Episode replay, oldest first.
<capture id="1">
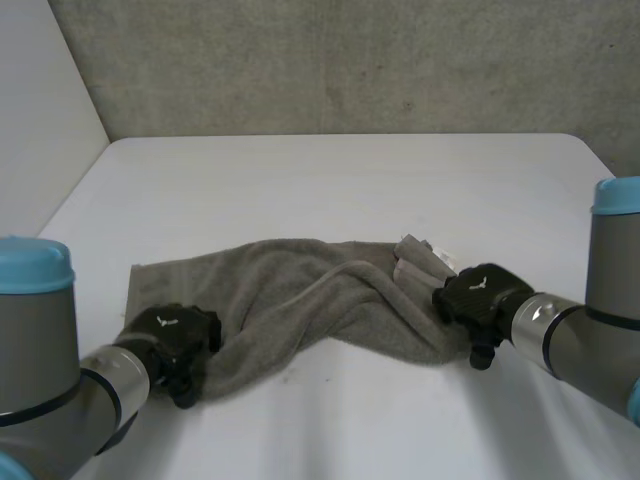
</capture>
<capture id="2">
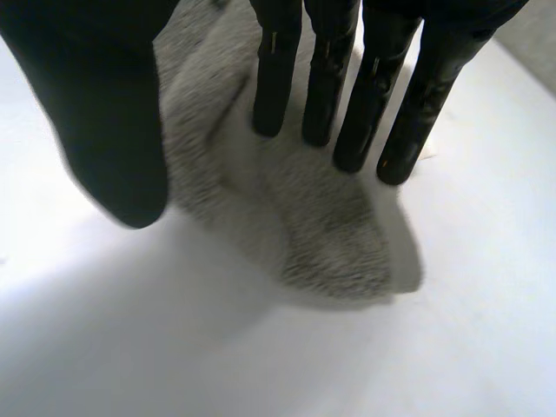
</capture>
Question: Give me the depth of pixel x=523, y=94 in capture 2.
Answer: around 50.3 centimetres

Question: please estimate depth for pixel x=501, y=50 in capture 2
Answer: around 56.2 centimetres

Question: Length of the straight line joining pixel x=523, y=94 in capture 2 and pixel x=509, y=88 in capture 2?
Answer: around 2.6 centimetres

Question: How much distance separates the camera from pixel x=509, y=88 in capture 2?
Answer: around 49.7 centimetres

